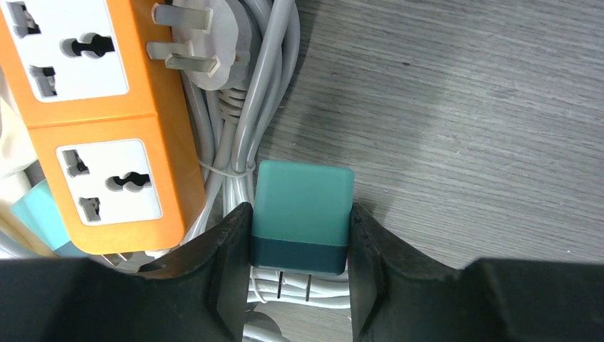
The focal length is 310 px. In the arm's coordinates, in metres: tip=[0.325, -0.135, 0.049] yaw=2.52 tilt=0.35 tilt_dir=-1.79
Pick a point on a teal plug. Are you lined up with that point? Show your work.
Teal plug: pixel (303, 206)
Spot straight below the gripper: (296, 209)
Offset right in the picture ≈ 0.005 m
Offset up in the picture ≈ 0.017 m
Picture right, in the arm's axes = (cos(yaw), sin(yaw)) = (cos(2.52), sin(2.52)) = (-0.813, 0.582)
Picture up, in the arm's axes = (-sin(yaw), cos(yaw)) = (-0.582, -0.813)
Move = offset right × picture right + offset up × picture up = 0.005 × (-0.813, 0.582) + 0.017 × (-0.582, -0.813) = (-0.014, -0.011) m
New position = tip + move = (0.325, -0.135) + (-0.014, -0.011) = (0.311, -0.146) m
Length of the move = √((-0.014)² + (-0.011)²) = 0.018 m
Lined up (within 0.02 m)? 0.018 < 0.02, so yes
